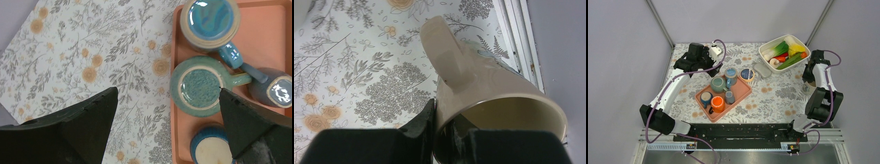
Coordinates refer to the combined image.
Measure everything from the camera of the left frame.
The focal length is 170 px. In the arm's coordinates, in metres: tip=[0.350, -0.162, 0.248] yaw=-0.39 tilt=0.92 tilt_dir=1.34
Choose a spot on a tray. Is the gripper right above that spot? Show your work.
Tray: at (276, 35)
Where the gripper would land: (184, 83)
Offset right in the picture ≈ 0.168 m
Offset up in the picture ≈ 0.091 m
Picture right, in the arm's axes = (cos(yaw), sin(yaw)) = (cos(-0.39), sin(-0.39)) = (0.925, -0.380)
Picture up, in the arm's axes = (-sin(yaw), cos(yaw)) = (0.380, 0.925)
Move = offset right * picture right + offset up * picture up = 0.168 * (0.925, -0.380) + 0.091 * (0.380, 0.925) = (0.190, 0.020) m
Target = tip + move = (0.350, -0.162) + (0.190, 0.020) = (0.540, -0.142) m
Length of the move = sqrt(0.190^2 + 0.020^2) = 0.191 m
Lined up (within 0.02 m)? 0.191 >= 0.02, so no
